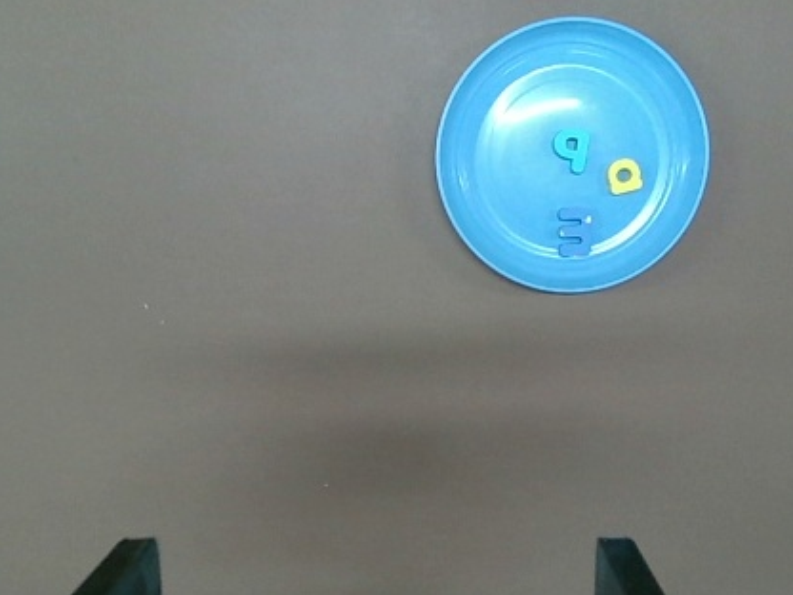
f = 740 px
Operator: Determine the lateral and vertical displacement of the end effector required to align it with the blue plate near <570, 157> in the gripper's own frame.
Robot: Move the gripper 4.6 in right and 4.5 in up.
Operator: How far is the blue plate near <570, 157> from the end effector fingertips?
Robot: Around 16.8 in to the blue plate near <570, 157>.
